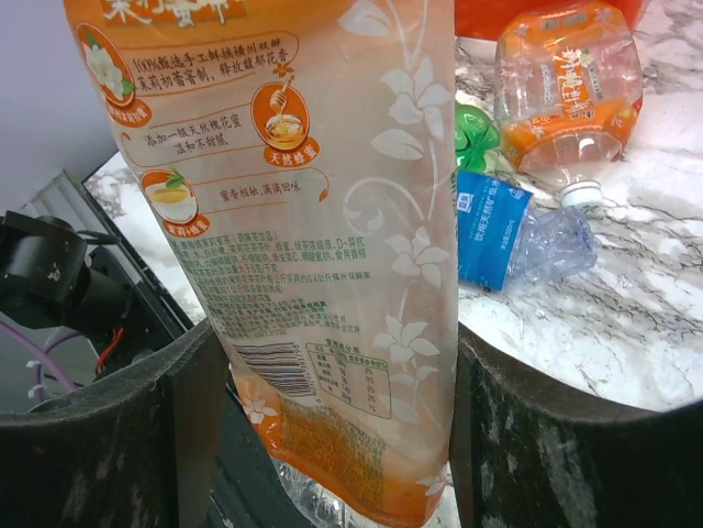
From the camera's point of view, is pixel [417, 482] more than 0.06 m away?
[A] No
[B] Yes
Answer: [B] Yes
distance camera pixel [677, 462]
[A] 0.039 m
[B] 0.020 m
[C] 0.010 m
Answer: [A] 0.039 m
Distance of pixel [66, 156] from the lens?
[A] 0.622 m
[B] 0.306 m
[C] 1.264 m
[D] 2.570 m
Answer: [A] 0.622 m
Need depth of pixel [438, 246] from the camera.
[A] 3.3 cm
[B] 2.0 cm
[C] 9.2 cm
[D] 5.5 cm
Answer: [C] 9.2 cm
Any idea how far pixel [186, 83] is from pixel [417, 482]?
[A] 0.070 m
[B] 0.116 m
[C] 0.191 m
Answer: [B] 0.116 m
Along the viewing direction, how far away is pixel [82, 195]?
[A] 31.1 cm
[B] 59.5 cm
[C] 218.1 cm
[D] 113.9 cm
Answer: [B] 59.5 cm
